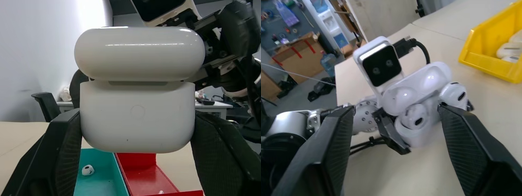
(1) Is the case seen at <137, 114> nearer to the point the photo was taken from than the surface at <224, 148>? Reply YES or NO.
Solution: NO
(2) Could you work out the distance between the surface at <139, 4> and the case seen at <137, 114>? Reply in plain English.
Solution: Approximately 11.9cm.
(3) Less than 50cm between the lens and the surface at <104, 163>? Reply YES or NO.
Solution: YES
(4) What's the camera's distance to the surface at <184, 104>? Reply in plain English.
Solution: Looks like 8.6cm.
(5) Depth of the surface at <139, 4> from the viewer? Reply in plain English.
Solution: It's 17.1cm away.
